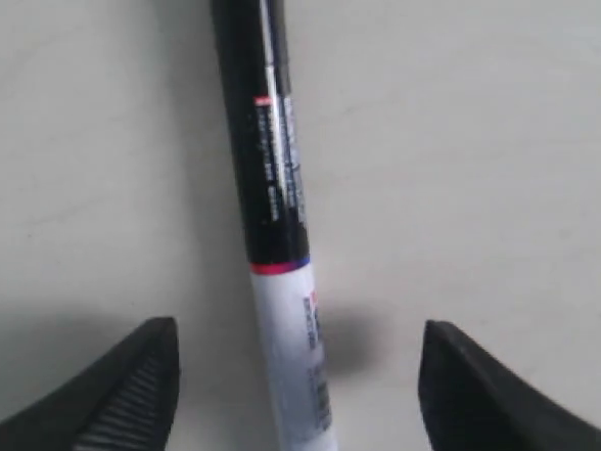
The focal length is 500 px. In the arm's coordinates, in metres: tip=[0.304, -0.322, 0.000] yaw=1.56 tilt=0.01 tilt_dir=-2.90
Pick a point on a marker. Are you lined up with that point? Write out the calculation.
Marker: pixel (281, 256)
Going straight down, the gripper lands at: (306, 356)
Gap right in the picture: about -0.006 m
Gap up in the picture: about 0.026 m
Picture right, in the arm's axes = (cos(yaw), sin(yaw)) = (cos(1.56), sin(1.56)) = (0.011, 1.000)
Picture up, in the arm's axes = (-sin(yaw), cos(yaw)) = (-1.000, 0.011)
Move = gap right * picture right + gap up * picture up = -0.006 * (0.011, 1.000) + 0.026 * (-1.000, 0.011) = (-0.026, -0.006) m
New position = tip + move = (0.304, -0.322) + (-0.026, -0.006) = (0.278, -0.328) m
Distance to move = sqrt((-0.026)^2 + (-0.006)^2) = 0.027 m
Lined up (within 0.02 m)? 0.027 >= 0.02, so no
